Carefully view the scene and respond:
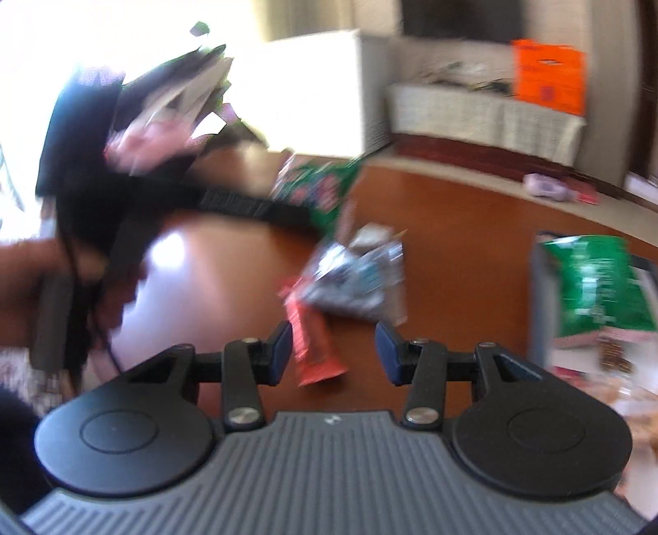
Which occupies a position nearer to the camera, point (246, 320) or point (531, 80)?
point (246, 320)

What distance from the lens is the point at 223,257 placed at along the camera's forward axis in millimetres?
352

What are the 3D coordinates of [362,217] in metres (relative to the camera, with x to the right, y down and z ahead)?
(0.037, -0.048, 0.403)

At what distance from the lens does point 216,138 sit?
1.328 meters

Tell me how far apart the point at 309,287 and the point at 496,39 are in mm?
2167

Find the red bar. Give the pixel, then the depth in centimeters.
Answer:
(312,342), 22.7 centimeters

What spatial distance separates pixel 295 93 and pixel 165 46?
1005 mm

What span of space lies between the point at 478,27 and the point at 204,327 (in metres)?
2.265

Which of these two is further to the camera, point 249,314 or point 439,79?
point 439,79

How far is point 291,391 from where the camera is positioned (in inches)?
8.04

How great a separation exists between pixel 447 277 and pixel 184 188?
9.84 inches

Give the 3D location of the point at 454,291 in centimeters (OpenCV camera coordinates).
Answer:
(11.4, 3.6, 27.3)

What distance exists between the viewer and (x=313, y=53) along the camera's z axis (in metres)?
1.678

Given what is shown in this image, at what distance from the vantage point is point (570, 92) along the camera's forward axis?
109.7 centimetres

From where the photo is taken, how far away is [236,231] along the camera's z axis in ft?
1.314

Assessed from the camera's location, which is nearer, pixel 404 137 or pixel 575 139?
pixel 575 139

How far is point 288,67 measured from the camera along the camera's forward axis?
1.838 meters

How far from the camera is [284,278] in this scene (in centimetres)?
31.3
